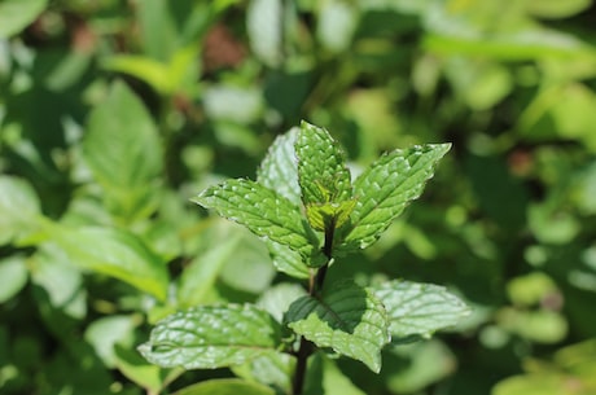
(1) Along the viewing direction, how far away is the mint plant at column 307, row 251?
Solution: The depth is 0.299m.
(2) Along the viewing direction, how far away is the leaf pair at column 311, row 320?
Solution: The depth is 0.298m.
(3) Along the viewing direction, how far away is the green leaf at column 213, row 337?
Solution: The depth is 0.311m.
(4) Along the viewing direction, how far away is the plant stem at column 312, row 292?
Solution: The depth is 0.315m.
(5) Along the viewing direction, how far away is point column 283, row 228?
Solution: The depth is 0.300m.
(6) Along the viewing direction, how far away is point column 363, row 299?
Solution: The depth is 0.301m.
